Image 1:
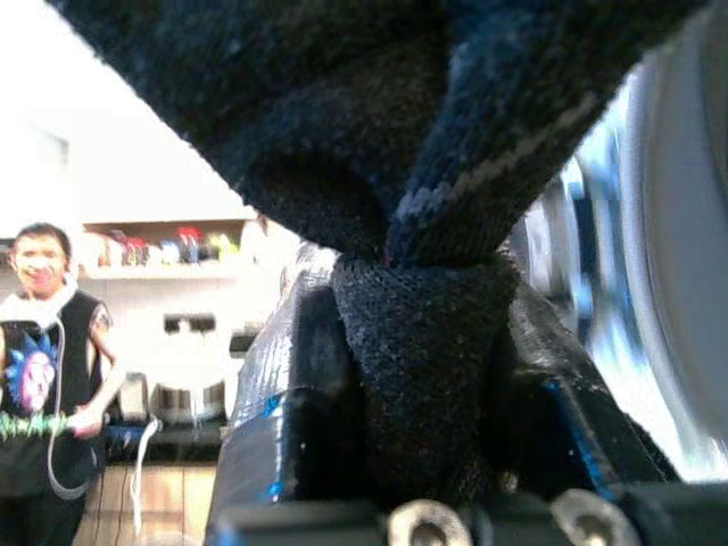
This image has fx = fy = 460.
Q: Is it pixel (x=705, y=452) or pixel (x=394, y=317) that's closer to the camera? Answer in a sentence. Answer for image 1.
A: It's pixel (x=394, y=317).
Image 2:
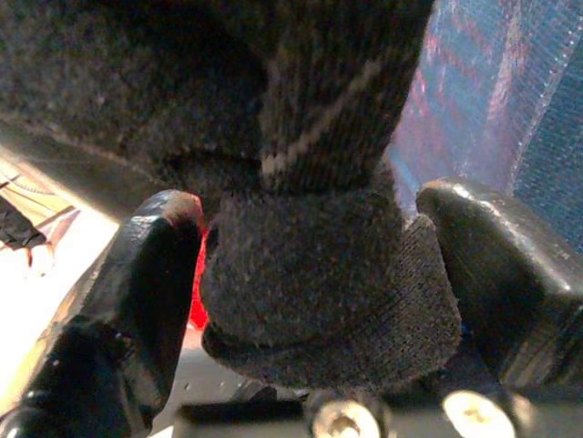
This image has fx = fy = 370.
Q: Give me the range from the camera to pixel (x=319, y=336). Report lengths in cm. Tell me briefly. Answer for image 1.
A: Roughly 6.1 centimetres.
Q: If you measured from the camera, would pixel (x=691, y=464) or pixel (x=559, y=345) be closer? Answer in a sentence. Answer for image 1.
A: That's pixel (x=559, y=345).
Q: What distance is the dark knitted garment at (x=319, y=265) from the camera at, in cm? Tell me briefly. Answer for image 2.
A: Depth: 6.0 centimetres.
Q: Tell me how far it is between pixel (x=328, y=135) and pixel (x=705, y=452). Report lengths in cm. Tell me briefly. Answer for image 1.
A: Around 30.6 centimetres, point to point.
